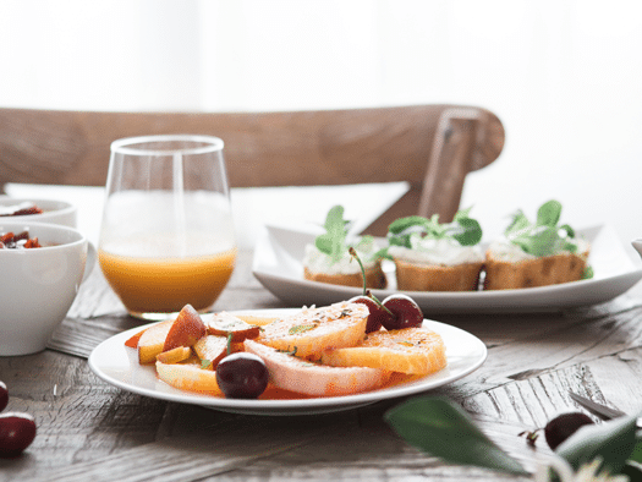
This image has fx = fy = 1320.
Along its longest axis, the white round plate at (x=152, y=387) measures 19.6 centimeters.
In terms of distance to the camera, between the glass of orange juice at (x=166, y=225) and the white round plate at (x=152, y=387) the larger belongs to the glass of orange juice.
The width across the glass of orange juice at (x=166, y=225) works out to 8.4 centimeters.
